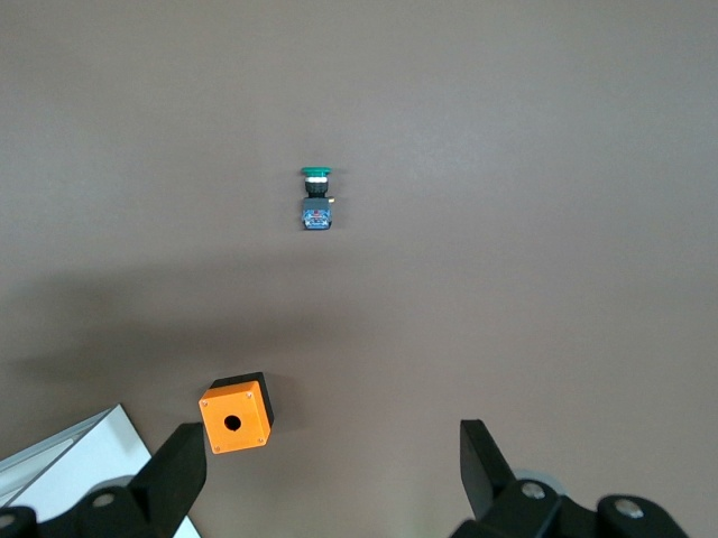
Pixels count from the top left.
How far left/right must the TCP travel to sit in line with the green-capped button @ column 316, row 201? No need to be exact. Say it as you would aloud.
left by four centimetres
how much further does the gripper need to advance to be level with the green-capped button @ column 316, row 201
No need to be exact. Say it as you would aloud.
forty centimetres
